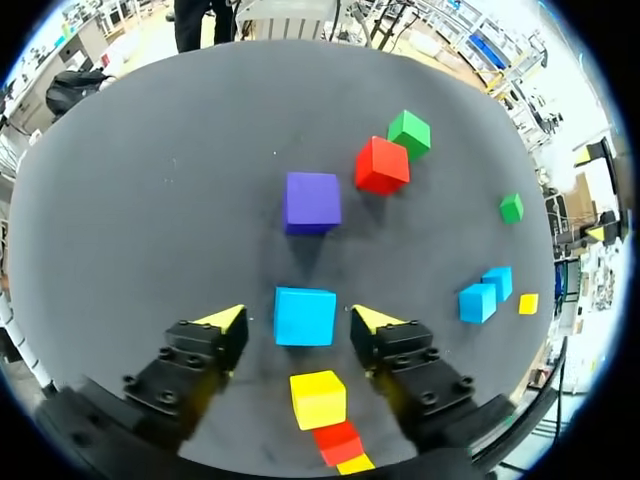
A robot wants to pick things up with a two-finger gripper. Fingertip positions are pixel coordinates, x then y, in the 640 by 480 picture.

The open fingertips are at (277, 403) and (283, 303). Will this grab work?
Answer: No

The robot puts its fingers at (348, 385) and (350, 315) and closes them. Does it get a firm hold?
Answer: No

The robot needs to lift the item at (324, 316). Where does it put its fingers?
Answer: [[256, 309], [338, 310]]

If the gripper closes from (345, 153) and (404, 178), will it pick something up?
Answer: Yes

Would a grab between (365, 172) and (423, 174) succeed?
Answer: No

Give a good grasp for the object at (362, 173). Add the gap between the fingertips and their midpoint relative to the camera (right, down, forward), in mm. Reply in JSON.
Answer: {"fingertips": [[366, 141], [378, 207]], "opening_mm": 58, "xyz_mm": [52, -47, 153]}

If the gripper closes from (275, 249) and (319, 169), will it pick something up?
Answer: Yes

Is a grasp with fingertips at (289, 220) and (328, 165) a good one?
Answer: No

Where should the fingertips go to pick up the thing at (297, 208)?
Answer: [[266, 209], [344, 211]]

